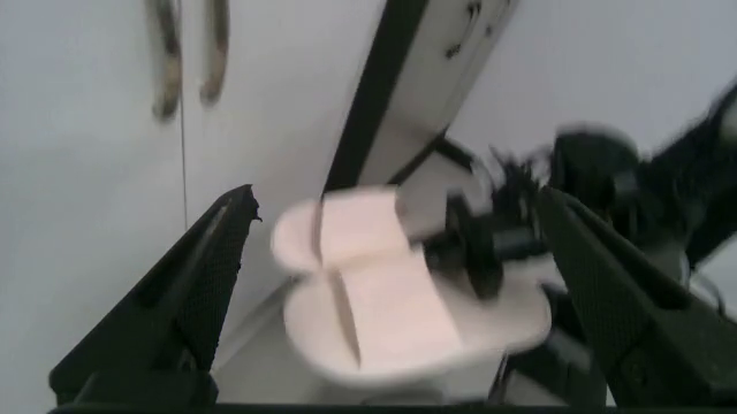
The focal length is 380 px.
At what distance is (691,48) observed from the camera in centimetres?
99.1

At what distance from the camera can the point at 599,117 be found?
121.0 cm

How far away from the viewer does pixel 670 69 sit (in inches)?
40.57

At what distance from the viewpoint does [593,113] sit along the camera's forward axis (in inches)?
47.59
